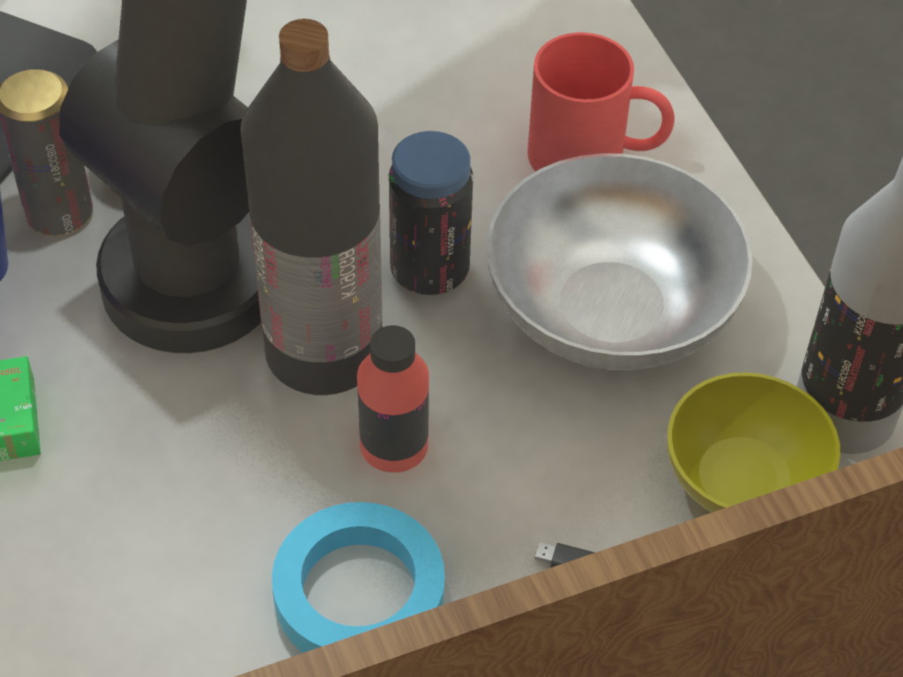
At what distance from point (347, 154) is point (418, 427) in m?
0.211

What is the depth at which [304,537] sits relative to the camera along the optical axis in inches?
46.79

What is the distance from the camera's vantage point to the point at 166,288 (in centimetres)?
129.4

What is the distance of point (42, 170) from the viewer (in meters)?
1.316

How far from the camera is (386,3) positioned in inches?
61.04

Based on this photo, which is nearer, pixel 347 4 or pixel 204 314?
pixel 204 314

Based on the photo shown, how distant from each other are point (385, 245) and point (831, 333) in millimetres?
368

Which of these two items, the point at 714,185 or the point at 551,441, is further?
the point at 714,185

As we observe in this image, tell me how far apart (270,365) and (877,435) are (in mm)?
440

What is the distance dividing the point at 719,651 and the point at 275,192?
40.1 centimetres

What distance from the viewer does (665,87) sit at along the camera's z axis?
1492 millimetres

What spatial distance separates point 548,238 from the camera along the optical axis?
4.475 feet

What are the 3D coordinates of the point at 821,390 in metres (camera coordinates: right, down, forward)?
(0.257, 0.036, 1.231)

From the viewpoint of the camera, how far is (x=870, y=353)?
1175 mm

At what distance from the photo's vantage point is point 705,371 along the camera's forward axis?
1310mm

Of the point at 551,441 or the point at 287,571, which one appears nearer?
the point at 287,571

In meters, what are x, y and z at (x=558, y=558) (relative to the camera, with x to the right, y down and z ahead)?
(0.073, 0.149, 1.200)
